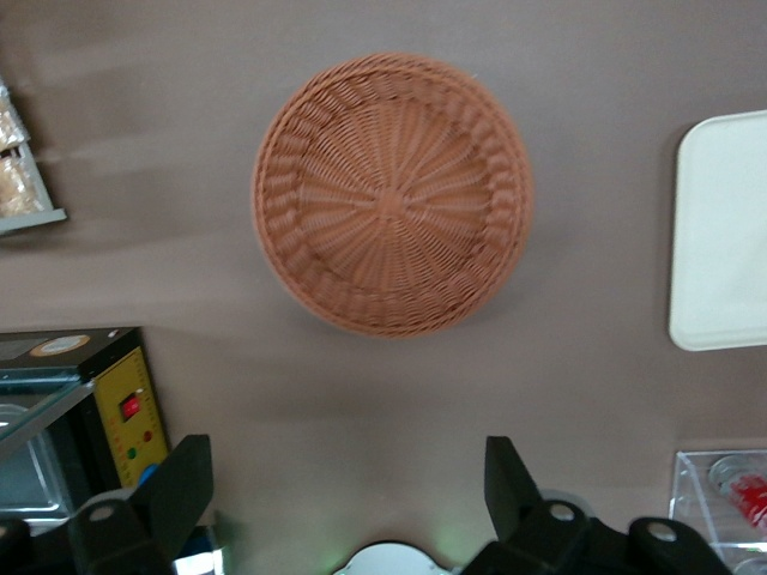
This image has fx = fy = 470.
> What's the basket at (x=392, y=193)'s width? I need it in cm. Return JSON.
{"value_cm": 29.1}
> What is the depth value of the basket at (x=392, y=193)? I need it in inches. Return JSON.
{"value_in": 20.5}
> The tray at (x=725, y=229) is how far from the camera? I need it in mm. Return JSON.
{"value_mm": 520}
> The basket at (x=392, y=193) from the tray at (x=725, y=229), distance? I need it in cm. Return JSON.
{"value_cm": 37.7}
